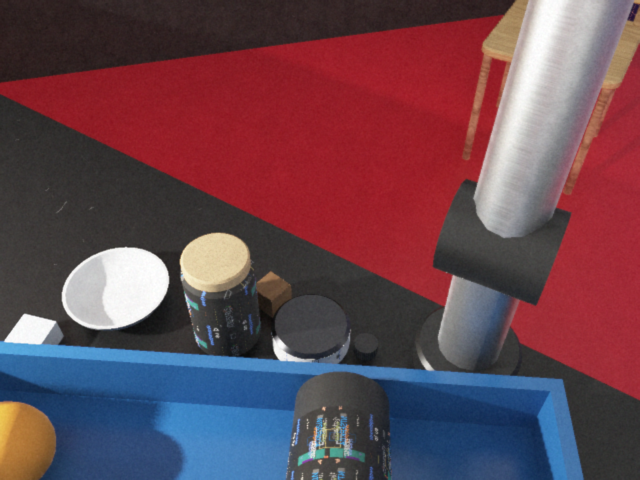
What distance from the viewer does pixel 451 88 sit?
268.4cm

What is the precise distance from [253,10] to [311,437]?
2.547 metres

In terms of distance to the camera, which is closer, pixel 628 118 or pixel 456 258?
pixel 456 258

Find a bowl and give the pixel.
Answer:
[115, 289]

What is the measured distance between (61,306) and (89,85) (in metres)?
2.198

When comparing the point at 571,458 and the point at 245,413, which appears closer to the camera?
the point at 571,458

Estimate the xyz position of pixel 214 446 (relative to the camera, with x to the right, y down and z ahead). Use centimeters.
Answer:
(-10.2, 20.0, 61.5)

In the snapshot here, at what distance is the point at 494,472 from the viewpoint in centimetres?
59.8

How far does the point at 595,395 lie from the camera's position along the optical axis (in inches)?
25.88

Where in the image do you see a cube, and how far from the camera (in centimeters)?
(272, 293), 70.8 centimeters

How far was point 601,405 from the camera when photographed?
65.0 cm

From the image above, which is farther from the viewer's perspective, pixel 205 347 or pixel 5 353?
pixel 205 347

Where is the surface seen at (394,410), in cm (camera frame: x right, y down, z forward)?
(7.3, 16.8, 62.5)

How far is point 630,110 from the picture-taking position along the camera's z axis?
2579mm

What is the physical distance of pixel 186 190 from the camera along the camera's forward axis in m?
0.871

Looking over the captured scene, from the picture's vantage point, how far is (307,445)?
0.517 metres

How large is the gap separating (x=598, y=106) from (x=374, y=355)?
160.9 cm

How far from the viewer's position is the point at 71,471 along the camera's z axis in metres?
0.598

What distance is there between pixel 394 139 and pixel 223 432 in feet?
6.388
